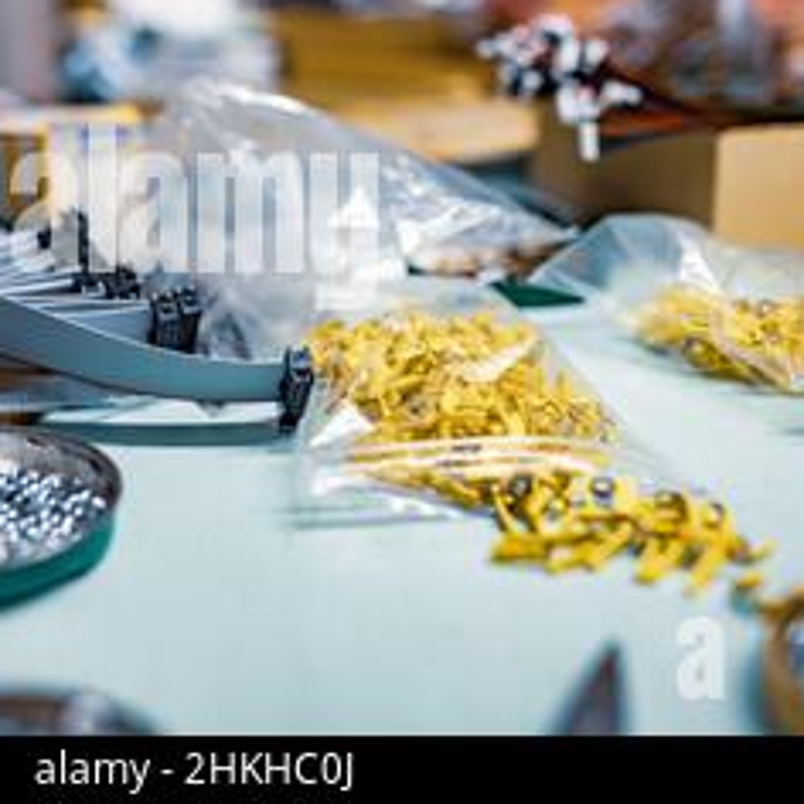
Measure the plastic packaging film seen at <328, 226> to pixel <662, 110>, straight line. Answer in cm. Leave out the unit.

19.1

How much distance separates the camera from the plastic packaging film seen at <328, 226>? Answer in cm. Leave out the unit.

63.4

What depth would a depth sensor at the camera report for pixel <39, 407>? Answer in cm. Leave out the unit.

54.3

depth of pixel <260, 223>
Answer in cm. Leave out the unit.

64.2

From where this photo was taken, how far away is pixel <696, 158>? Answer in cm. Leave out the unit.

68.2

